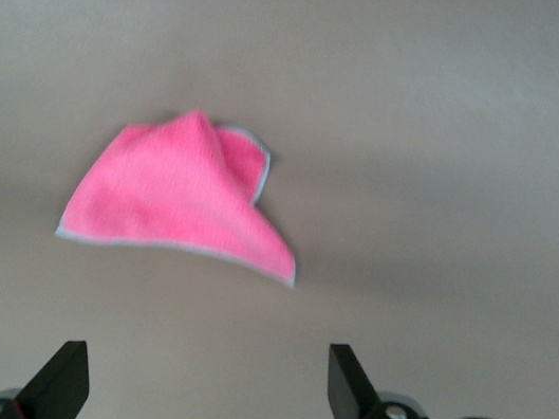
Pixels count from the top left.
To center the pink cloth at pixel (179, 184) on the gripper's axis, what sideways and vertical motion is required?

Left by 0.038 meters / up by 0.054 meters.

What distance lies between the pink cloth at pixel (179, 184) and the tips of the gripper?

Approx. 0.197 meters.

